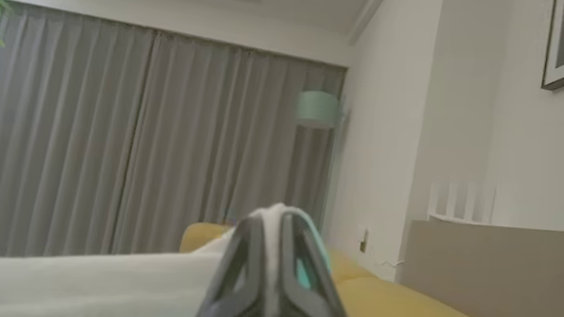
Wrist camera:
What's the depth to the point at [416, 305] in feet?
3.3 ft

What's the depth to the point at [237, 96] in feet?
12.0 ft

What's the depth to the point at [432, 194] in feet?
5.7 ft

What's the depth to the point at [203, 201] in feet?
11.7 ft

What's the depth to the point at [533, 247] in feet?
3.2 ft

